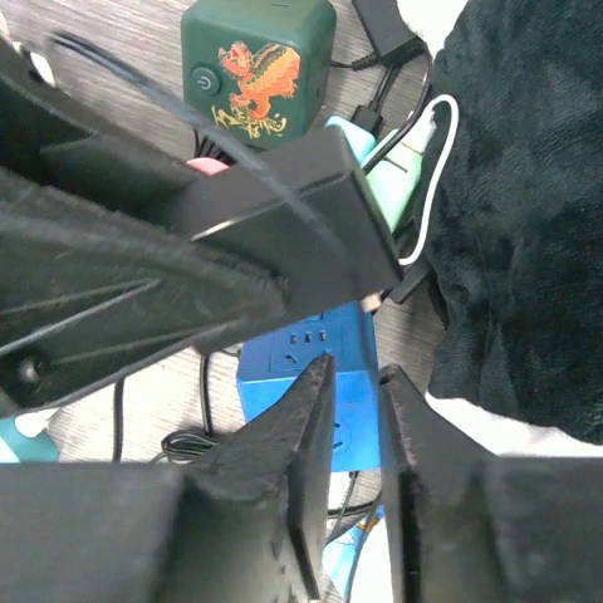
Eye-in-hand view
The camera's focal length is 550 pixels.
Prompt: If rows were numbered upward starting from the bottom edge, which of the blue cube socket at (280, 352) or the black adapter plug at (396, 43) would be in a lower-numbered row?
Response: The blue cube socket.

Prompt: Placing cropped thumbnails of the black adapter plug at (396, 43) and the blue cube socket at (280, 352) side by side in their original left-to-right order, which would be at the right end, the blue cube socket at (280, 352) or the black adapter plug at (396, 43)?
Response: The black adapter plug.

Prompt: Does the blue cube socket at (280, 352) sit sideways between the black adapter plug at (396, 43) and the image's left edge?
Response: Yes.

